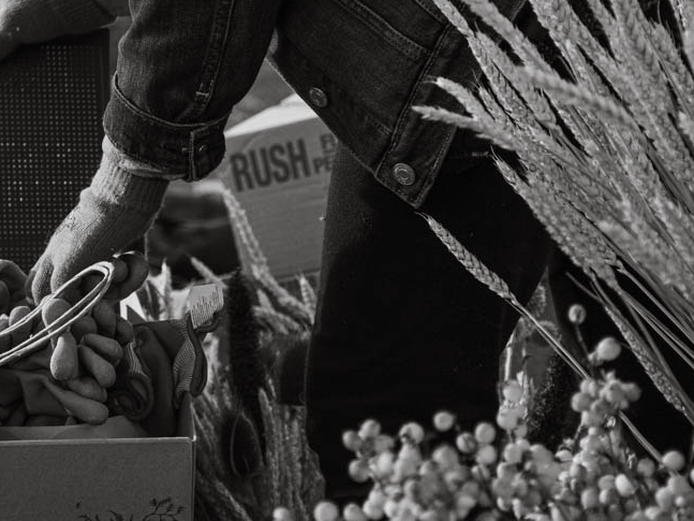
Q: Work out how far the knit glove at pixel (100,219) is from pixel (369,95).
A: Around 1.0 ft
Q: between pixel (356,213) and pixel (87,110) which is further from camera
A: Pixel (87,110)
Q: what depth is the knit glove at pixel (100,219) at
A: Around 7.5 ft
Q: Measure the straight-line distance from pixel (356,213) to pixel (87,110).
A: Around 1.6 ft
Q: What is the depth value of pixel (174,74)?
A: Around 7.3 ft
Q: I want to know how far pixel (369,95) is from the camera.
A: Around 7.4 ft
